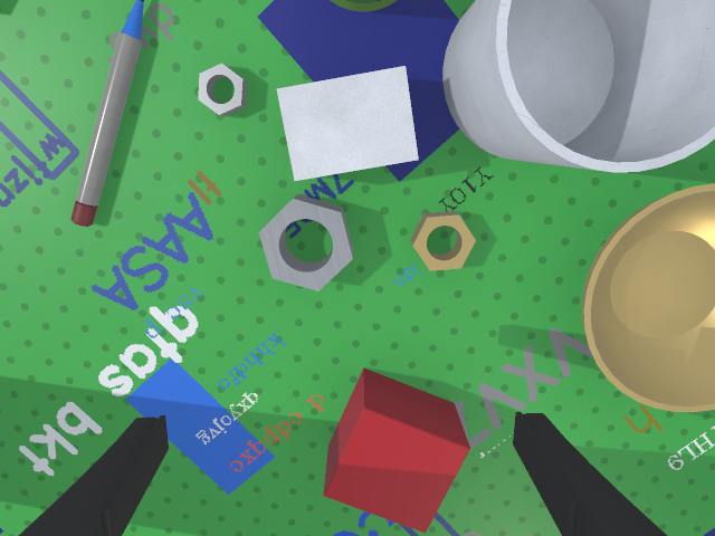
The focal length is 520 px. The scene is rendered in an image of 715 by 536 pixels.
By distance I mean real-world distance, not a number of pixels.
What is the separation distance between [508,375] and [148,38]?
0.240m

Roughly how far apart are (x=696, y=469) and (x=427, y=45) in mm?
267

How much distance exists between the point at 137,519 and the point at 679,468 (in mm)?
304

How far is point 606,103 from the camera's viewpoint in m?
0.238

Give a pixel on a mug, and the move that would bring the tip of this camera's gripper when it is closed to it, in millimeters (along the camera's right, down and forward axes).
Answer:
(584,80), offset (107, -128, 97)

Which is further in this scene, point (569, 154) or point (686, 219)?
point (686, 219)

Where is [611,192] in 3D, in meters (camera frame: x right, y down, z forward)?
(0.123, -0.036, 0.253)

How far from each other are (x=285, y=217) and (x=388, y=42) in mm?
92

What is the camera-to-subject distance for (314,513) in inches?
11.66

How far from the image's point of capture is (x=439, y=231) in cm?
25.8

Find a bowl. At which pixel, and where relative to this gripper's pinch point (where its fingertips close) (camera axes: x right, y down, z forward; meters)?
(657, 303), offset (0.154, -0.026, 0.121)

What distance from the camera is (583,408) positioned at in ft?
0.919

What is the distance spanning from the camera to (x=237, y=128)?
9.71 inches

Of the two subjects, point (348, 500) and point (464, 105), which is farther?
point (348, 500)

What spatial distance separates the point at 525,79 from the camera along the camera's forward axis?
23.7 centimetres

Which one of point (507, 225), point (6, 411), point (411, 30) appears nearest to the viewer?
point (411, 30)

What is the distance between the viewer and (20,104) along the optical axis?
0.802 ft

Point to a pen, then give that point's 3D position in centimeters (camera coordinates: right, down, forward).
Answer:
[108, 117], at (-11.2, -6.8, 23.7)

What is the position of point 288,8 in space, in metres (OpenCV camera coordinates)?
(-0.031, -0.116, 0.234)

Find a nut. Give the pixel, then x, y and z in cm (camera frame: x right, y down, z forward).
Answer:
(455, 252), at (4.7, -0.7, 25.1)

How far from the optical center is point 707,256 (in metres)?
0.256

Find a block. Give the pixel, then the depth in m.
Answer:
(394,451), 0.238 m
